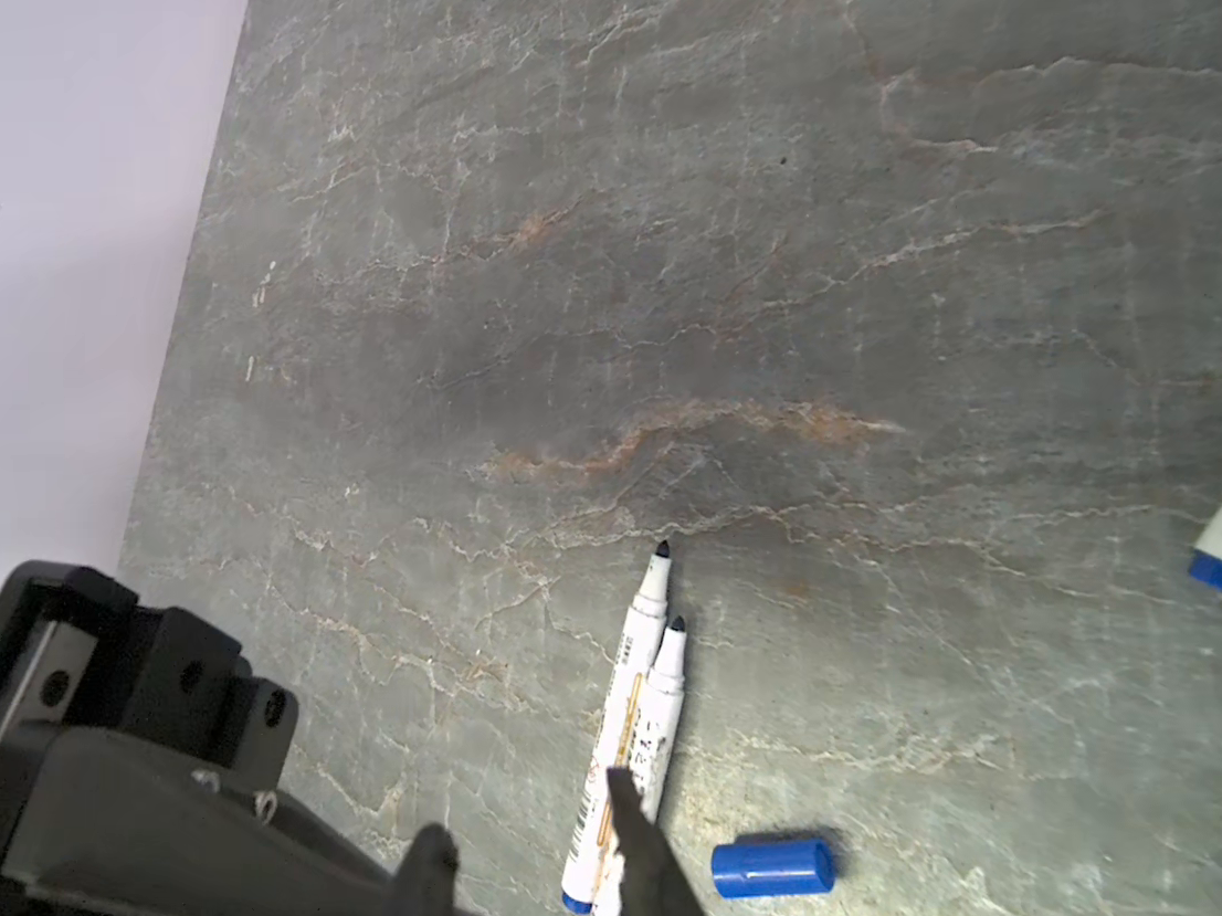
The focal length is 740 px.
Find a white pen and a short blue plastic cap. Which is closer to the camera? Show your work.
White pen: pixel (652, 601), depth ≈ 25.8 cm
Short blue plastic cap: pixel (1204, 569), depth ≈ 16.2 cm
Depths: 16.2 < 25.8
Answer: short blue plastic cap
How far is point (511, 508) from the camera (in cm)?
32.6
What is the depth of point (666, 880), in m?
0.081
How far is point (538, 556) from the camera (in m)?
0.311
